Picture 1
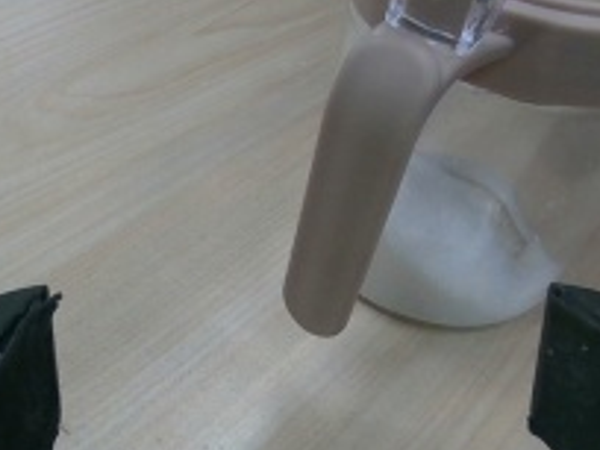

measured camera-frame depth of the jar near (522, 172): 15 centimetres
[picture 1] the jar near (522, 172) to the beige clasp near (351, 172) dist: 5 centimetres
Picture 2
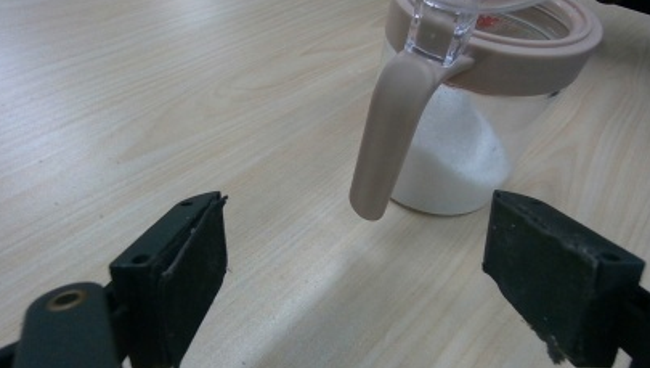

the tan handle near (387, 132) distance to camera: 12 centimetres
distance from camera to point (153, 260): 6 centimetres
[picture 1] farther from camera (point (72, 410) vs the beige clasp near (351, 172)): point (72, 410)
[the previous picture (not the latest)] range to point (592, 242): 22 centimetres
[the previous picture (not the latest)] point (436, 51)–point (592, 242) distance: 13 centimetres
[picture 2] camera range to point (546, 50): 11 centimetres
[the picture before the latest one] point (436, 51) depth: 11 centimetres
